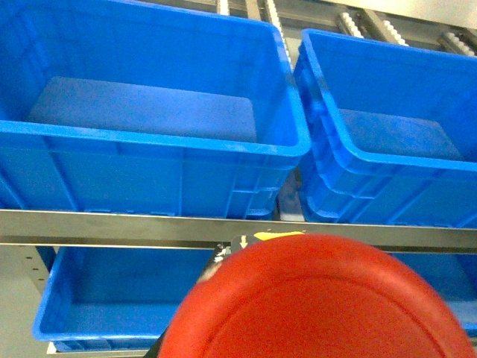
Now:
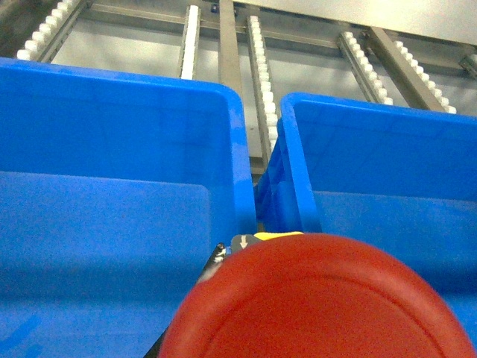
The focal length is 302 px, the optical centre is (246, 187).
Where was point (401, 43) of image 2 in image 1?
[388, 22]
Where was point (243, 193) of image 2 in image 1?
[285, 68]
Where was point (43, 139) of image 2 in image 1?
[154, 57]
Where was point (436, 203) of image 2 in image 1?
[405, 121]
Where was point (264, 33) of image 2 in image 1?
[278, 14]
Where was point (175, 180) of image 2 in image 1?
[229, 94]
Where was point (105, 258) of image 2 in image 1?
[192, 131]
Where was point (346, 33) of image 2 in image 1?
[344, 14]
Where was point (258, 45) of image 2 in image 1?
[275, 20]
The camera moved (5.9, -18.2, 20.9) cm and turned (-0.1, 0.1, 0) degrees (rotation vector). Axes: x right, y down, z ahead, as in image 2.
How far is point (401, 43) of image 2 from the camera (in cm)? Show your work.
Same point in image 1: (388, 22)
Lens distortion: small
Corrected for the turn = (388, 22) rotated by (0.1, -0.1, 0) degrees = (387, 21)
Disparity in y = 21 - 43 = -22 px
Pixels from centre = 21 - 187 = -166 px
Depth = (focal length · move down - pixels from centre · move ahead) / disparity = (302 · (-18.2) - (-166) · 20.9) / (-22) = (-5496.4 - (-3469.4)) / (-22) = -2027 / (-22) = 92.1 cm
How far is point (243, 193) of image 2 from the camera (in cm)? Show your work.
Same point in image 1: (285, 68)
Lens distortion: small
Corrected for the turn = (285, 68) rotated by (0.1, -0.1, 0) degrees = (284, 67)
Disparity in y = 67 - 193 = -126 px
Pixels from centre = 67 - 187 = -120 px
Depth = (focal length · move down - pixels from centre · move ahead) / disparity = (302 · (-18.2) - (-120) · 20.9) / (-126) = (-5496.4 - (-2508)) / (-126) = -2988.4 / (-126) = 23.7 cm
